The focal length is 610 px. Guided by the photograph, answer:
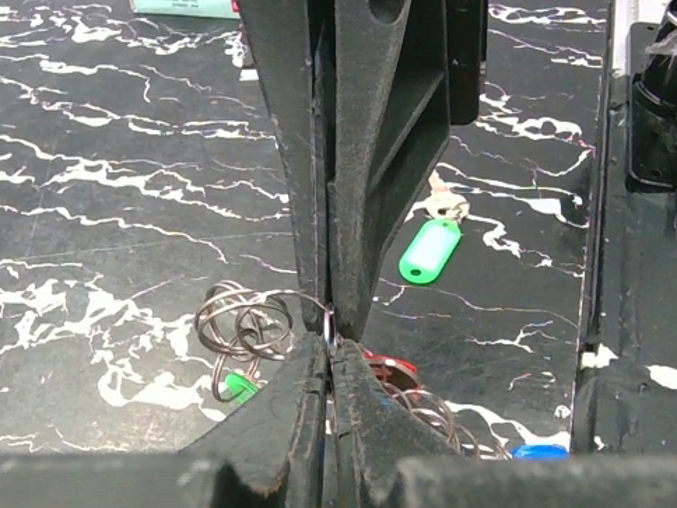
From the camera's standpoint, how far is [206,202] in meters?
0.369

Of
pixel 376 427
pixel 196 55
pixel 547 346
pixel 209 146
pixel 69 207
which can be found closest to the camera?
pixel 376 427

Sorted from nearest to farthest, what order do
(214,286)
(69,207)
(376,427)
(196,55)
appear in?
(376,427) < (214,286) < (69,207) < (196,55)

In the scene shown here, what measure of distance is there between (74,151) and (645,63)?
0.410m

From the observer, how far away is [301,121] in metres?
0.142

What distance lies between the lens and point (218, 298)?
1.004 ft

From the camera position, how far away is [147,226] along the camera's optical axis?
14.05 inches

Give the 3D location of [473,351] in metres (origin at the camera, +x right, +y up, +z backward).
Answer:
(0.065, -0.048, -0.292)

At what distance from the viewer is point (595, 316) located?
306 millimetres

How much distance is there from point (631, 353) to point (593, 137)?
167 mm

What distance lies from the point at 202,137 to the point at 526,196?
0.216 metres

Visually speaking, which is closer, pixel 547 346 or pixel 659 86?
pixel 547 346

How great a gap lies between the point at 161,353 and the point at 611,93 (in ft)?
1.162

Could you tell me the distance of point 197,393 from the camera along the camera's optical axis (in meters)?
0.281

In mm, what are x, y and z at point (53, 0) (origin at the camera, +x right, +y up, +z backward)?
(-264, 234, -564)

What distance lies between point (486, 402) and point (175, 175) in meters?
0.236

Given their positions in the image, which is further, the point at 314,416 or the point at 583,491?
the point at 314,416

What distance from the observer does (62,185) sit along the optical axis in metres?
0.385

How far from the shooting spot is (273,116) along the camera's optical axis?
14.5 cm

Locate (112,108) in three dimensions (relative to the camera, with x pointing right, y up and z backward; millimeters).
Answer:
(-164, 105, -442)

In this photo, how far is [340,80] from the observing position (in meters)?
0.138

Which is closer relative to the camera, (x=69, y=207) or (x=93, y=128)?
(x=69, y=207)

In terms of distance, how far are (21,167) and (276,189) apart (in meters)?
0.174
